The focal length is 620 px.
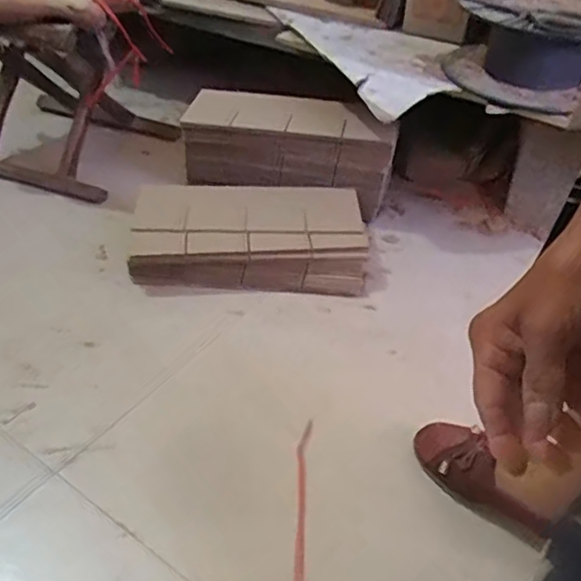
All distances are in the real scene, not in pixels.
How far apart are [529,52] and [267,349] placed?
1.872 feet

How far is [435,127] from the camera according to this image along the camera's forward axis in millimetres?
1168

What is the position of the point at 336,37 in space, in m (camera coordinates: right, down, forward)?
(0.081, -0.447, 1.115)

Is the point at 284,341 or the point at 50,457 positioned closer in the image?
the point at 50,457

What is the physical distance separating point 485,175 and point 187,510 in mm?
775

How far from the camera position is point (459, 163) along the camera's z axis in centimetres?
113.6

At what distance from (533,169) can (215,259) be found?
1.815ft

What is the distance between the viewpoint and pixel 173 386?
0.783 metres

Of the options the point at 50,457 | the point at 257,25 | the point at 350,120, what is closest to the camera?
the point at 50,457

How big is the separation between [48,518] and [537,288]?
0.541 meters

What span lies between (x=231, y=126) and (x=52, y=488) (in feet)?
2.104

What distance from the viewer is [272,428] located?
0.732 metres

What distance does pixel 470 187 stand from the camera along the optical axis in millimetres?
1112

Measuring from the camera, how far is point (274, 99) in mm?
1082

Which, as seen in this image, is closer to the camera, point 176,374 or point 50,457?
point 50,457

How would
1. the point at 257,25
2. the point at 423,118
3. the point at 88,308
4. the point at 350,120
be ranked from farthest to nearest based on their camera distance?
the point at 257,25 → the point at 423,118 → the point at 350,120 → the point at 88,308

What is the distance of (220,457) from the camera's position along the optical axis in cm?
70.6

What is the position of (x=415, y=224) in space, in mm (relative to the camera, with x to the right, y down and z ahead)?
(214, -112, 1077)

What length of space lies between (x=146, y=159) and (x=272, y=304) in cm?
54.2

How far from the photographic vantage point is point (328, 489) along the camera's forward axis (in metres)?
0.684

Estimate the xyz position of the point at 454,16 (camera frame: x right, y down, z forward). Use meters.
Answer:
(0.267, -0.446, 1.031)

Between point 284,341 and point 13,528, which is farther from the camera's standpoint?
point 284,341

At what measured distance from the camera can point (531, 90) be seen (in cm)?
90.4
